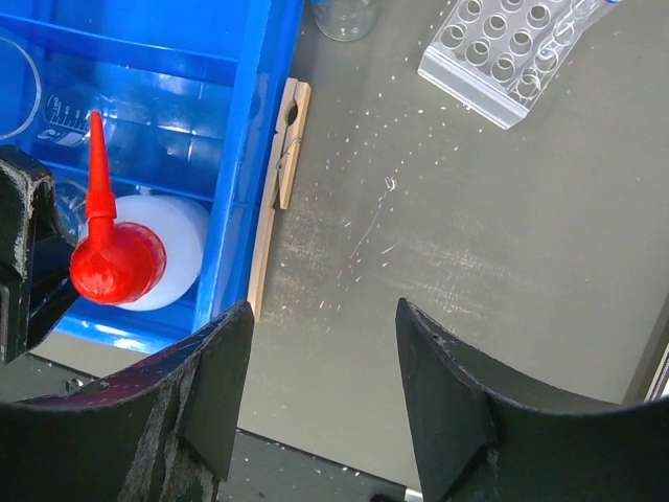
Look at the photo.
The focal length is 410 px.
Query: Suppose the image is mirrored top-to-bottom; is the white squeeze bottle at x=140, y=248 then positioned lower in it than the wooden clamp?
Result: no
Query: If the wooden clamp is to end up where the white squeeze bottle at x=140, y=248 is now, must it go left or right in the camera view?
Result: left
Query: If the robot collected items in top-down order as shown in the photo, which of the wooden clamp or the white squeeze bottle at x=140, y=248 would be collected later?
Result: the white squeeze bottle
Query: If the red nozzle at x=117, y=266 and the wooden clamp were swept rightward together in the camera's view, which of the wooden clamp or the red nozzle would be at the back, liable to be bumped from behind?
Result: the red nozzle
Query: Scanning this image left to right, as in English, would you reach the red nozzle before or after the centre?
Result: before
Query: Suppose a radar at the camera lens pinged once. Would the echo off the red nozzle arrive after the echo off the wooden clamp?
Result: no
